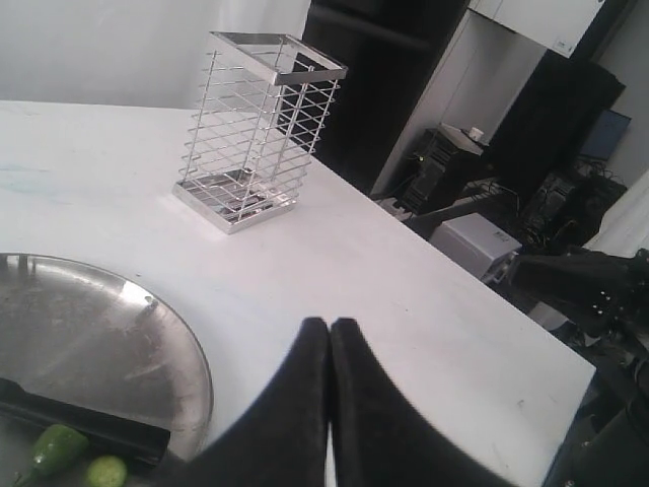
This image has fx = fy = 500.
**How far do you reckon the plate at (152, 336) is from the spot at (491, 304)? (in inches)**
approximately 20.9 inches

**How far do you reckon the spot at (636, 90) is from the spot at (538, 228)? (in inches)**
approximately 38.1 inches

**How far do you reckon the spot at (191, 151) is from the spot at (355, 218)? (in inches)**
approximately 11.4 inches

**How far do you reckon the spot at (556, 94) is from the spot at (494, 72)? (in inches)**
approximately 23.6 inches

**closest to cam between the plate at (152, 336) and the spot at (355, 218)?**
the plate at (152, 336)

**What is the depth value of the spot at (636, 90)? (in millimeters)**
approximately 2958 millimeters

